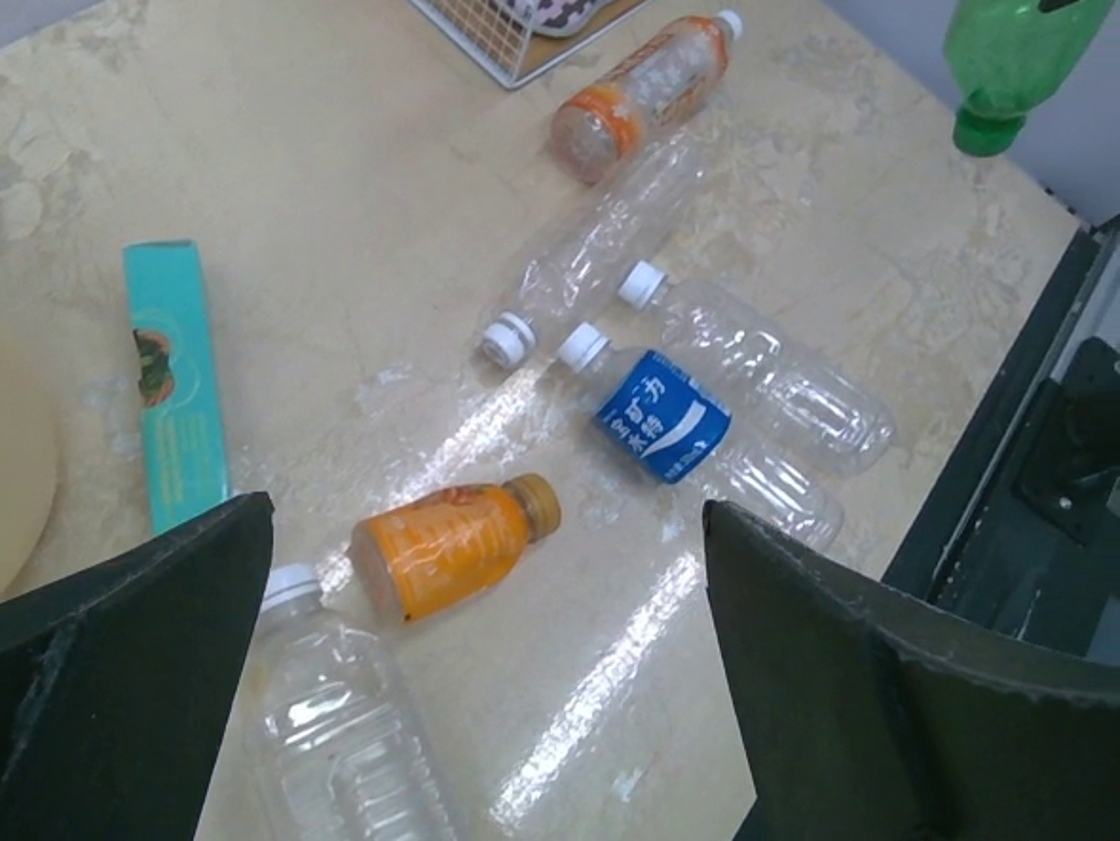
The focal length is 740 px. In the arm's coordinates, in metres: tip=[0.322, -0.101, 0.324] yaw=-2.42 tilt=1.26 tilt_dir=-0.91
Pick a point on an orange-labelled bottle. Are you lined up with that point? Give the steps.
Orange-labelled bottle: pixel (443, 547)
Where the gripper would land if lowered straight down: (391, 647)
Gap right in the image ≈ 0.020 m
Gap up in the image ≈ 0.047 m
Image right, in the arm's axes = (cos(yaw), sin(yaw)) = (cos(-2.42), sin(-2.42)) = (-0.751, -0.661)
Image up, in the arm's axes = (-sin(yaw), cos(yaw)) = (0.661, -0.751)
Move = gap right × image right + gap up × image up = 0.020 × (-0.751, -0.661) + 0.047 × (0.661, -0.751) = (0.016, -0.049) m
New position = tip + move = (0.322, -0.101) + (0.016, -0.049) = (0.338, -0.150) m
Length of the move = √(0.016² + (-0.049)²) = 0.052 m
Lined up (within 0.02 m)? 0.052 ≥ 0.02, so no
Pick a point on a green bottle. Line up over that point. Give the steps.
Green bottle: pixel (1012, 52)
Where the gripper would land if lowered straight down: (391, 647)
Gap right in the image ≈ 0.237 m
Gap up in the image ≈ 0.230 m
Image right, in the arm's axes = (cos(yaw), sin(yaw)) = (cos(-2.42), sin(-2.42)) = (-0.751, -0.661)
Image up, in the arm's axes = (-sin(yaw), cos(yaw)) = (0.661, -0.751)
Move = gap right × image right + gap up × image up = 0.237 × (-0.751, -0.661) + 0.230 × (0.661, -0.751) = (-0.026, -0.329) m
New position = tip + move = (0.322, -0.101) + (-0.026, -0.329) = (0.296, -0.430) m
Length of the move = √((-0.026)² + (-0.329)²) = 0.330 m
Already lined up (within 0.02 m)? 0.330 ≥ 0.02, so no
